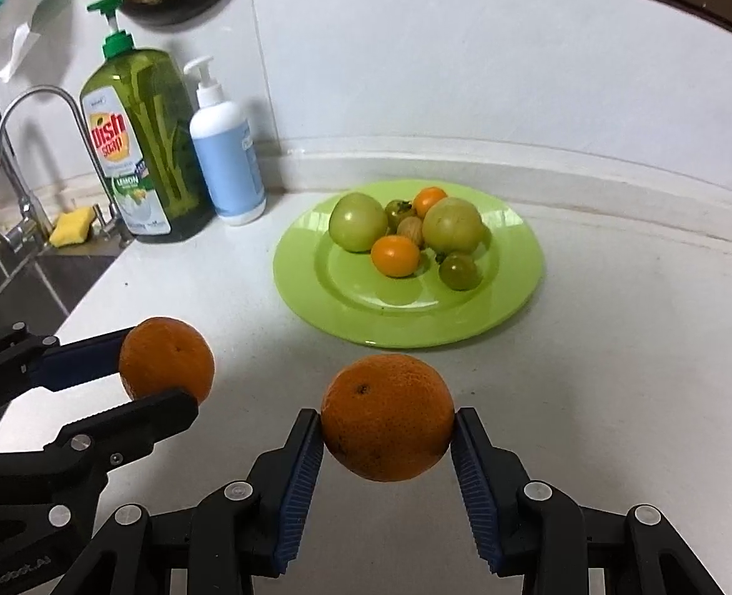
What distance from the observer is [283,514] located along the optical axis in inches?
2.86

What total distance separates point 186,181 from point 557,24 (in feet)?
1.331

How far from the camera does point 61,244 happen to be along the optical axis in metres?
0.496

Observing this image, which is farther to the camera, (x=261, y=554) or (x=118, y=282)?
(x=118, y=282)

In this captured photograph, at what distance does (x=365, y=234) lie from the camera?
1.029ft

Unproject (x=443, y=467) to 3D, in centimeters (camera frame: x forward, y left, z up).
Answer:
(19.6, -4.2, -9.4)

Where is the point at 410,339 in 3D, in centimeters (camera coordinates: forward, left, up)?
(24.5, -2.8, -2.7)

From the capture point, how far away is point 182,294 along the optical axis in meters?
0.334

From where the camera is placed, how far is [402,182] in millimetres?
392

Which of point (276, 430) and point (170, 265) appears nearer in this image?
point (276, 430)

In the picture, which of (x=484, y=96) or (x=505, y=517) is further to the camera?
(x=484, y=96)

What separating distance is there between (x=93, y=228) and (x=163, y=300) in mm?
324

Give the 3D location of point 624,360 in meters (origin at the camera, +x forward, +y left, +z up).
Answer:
(0.227, -0.184, -0.044)

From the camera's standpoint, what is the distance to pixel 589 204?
1.182 feet

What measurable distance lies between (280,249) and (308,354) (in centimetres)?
10.8

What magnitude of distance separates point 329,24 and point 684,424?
0.456 meters

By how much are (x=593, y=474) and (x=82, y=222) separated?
69.8 cm

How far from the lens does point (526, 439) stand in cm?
20.0

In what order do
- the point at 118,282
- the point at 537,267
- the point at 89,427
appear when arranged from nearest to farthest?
the point at 89,427 → the point at 537,267 → the point at 118,282

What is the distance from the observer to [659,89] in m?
0.259

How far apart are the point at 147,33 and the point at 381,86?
0.311 m

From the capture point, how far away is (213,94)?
1.044 ft

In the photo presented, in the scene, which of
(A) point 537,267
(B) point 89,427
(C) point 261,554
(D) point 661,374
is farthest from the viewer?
(A) point 537,267
